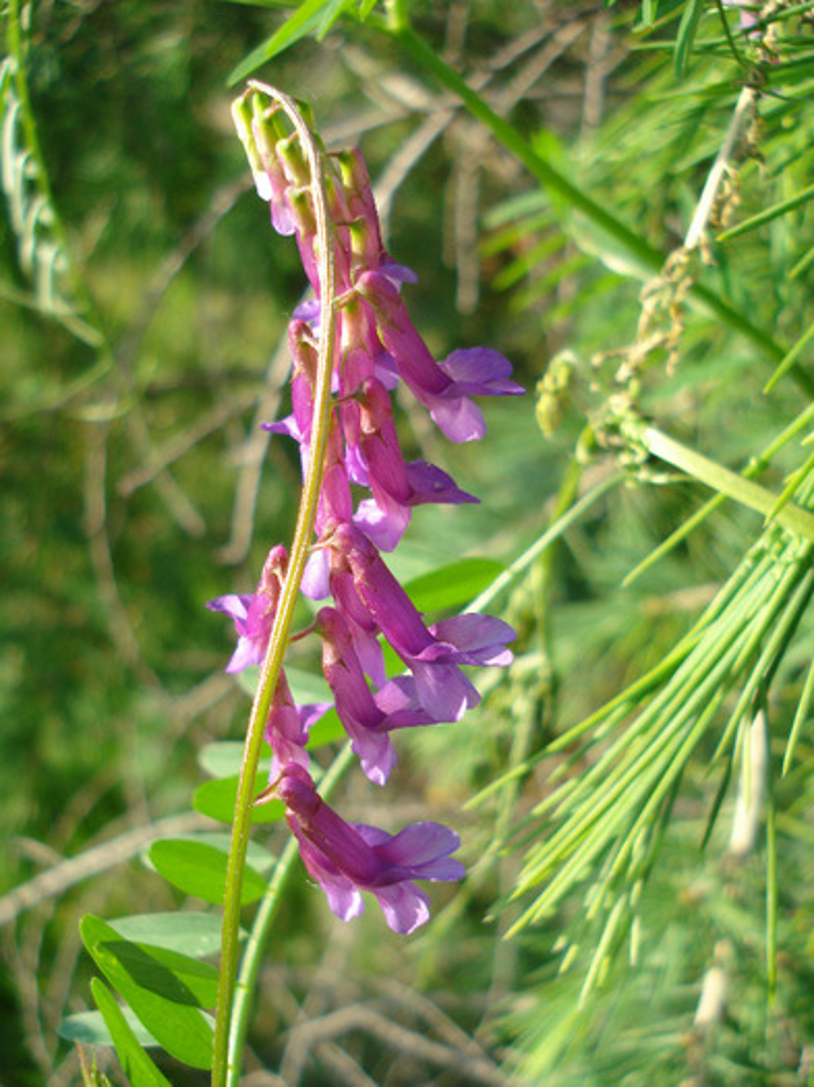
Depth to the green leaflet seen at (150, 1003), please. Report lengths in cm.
11.9cm or so.
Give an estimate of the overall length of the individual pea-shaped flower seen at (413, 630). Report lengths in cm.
It's 1.6cm long.
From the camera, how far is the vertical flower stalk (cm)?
It's roughly 11.4cm from the lens.
